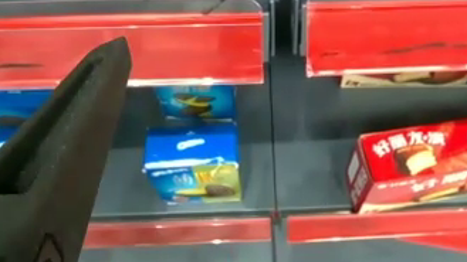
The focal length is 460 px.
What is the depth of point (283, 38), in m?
0.247
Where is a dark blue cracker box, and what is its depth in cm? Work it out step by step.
Pixel: (190, 166)
Endpoints: (143, 168), (237, 161)
Span in the image = √((237 − 143)² + (168 − 161)²) = 94 px
True span ≈ 9.6 cm
Depth = focal length × true span / span in the image = 460 × 9.6 / 94 = 47.0 cm
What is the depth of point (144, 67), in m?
0.234
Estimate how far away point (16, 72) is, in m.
0.231
